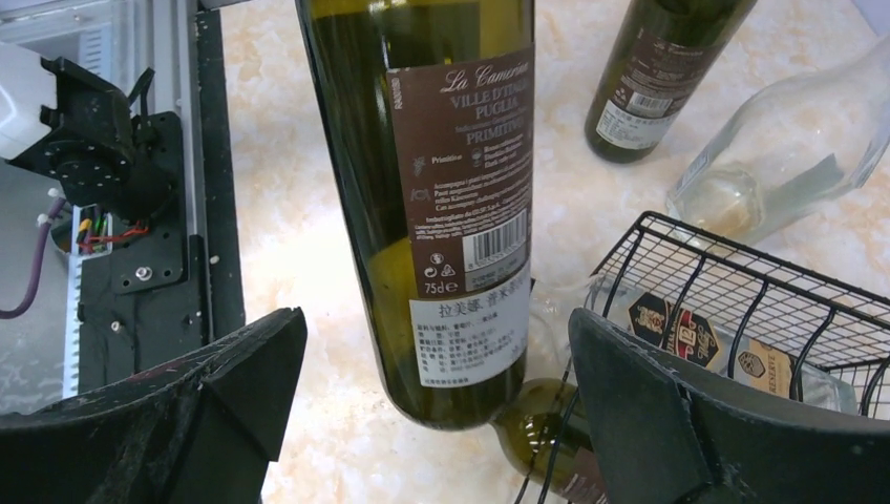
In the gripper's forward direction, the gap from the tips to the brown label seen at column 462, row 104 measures 1.3 in.
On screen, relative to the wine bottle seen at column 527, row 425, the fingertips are higher.
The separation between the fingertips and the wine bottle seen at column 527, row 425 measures 7.9 in.
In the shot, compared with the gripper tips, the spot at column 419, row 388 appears lower.
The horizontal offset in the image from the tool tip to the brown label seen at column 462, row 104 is 0.3 in right.
